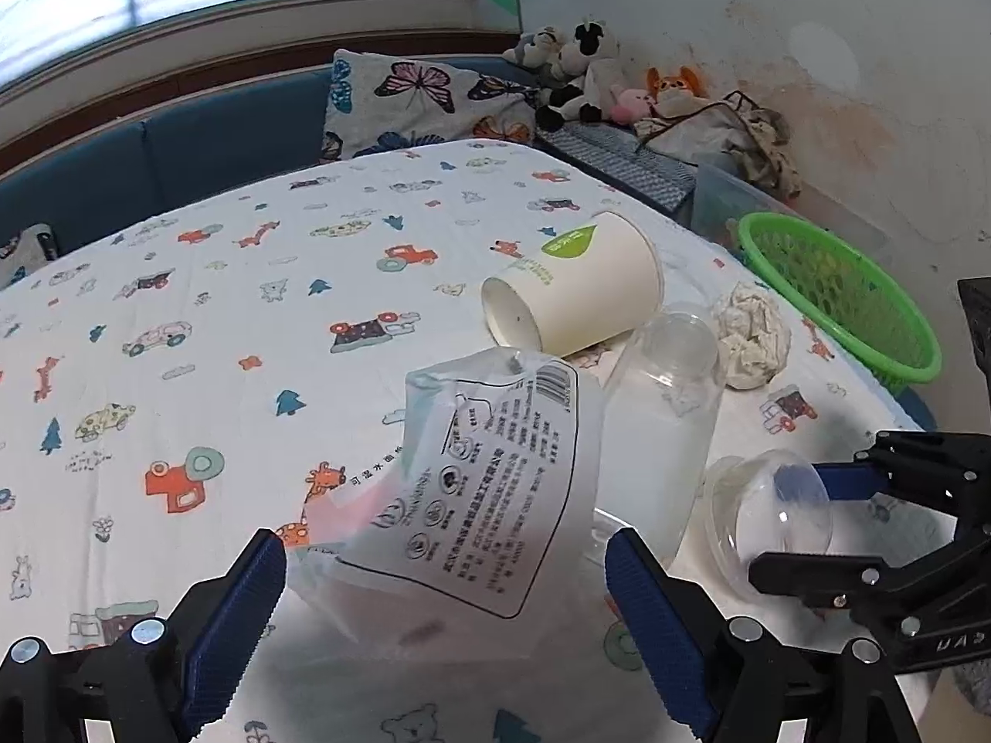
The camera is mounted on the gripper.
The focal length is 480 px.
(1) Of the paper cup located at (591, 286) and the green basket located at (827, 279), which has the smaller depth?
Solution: The paper cup
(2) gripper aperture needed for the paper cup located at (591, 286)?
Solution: Roughly 6 cm
